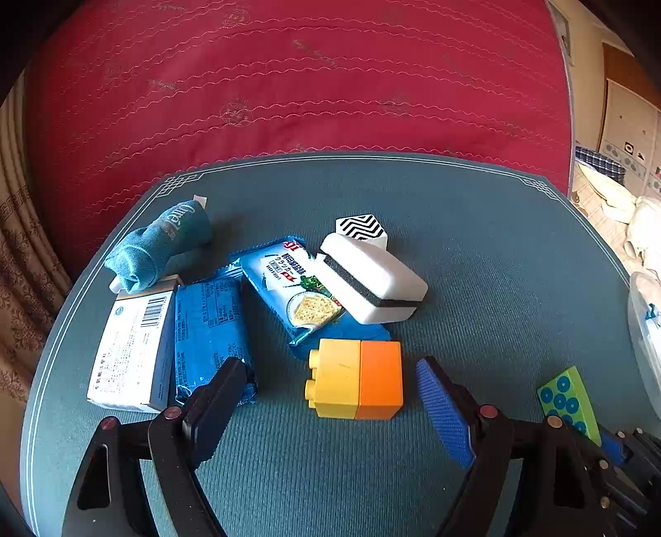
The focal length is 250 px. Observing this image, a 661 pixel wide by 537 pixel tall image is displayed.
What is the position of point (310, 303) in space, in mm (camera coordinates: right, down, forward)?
(-12, 7, 146)

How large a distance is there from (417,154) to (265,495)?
46.5 centimetres

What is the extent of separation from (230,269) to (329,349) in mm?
99

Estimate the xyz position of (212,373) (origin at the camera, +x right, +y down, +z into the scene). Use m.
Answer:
(-0.061, 0.042, 0.116)

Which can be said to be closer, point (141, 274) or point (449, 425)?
point (449, 425)

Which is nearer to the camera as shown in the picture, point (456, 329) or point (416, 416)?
point (416, 416)

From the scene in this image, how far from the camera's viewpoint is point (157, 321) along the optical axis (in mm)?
140

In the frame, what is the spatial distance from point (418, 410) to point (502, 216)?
25.7 cm

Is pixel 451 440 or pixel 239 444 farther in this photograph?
pixel 239 444

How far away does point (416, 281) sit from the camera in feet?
0.461

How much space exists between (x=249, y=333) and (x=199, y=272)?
85 millimetres

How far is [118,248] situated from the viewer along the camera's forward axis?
0.135 m

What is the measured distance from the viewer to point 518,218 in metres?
0.251

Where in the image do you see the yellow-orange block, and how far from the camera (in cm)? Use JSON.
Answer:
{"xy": [355, 384], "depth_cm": 10.5}

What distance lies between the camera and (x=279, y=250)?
179 millimetres

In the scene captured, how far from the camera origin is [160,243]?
0.482ft

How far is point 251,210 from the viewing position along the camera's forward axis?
258 mm

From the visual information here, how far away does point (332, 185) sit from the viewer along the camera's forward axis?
0.287 metres
